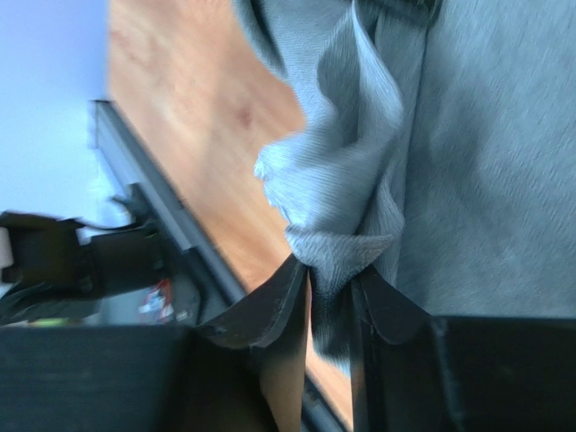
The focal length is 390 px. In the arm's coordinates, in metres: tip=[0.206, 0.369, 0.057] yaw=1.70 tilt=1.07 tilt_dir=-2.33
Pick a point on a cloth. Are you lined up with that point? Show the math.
Cloth: pixel (493, 168)
Going straight down, the gripper lands at: (392, 244)
Offset right in the picture ≈ 0.045 m
Offset up in the picture ≈ 0.034 m
Picture right, in the arm's axes = (cos(yaw), sin(yaw)) = (cos(1.70), sin(1.70)) = (-0.129, 0.992)
Picture up, in the arm's axes = (-sin(yaw), cos(yaw)) = (-0.992, -0.129)
Move = offset right × picture right + offset up × picture up = 0.045 × (-0.129, 0.992) + 0.034 × (-0.992, -0.129) = (-0.040, 0.040) m
New position = tip + move = (0.206, 0.369) + (-0.040, 0.040) = (0.166, 0.409) m
Length of the move = √((-0.040)² + 0.040²) = 0.057 m
Lined up (within 0.02 m)? 0.057 ≥ 0.02, so no
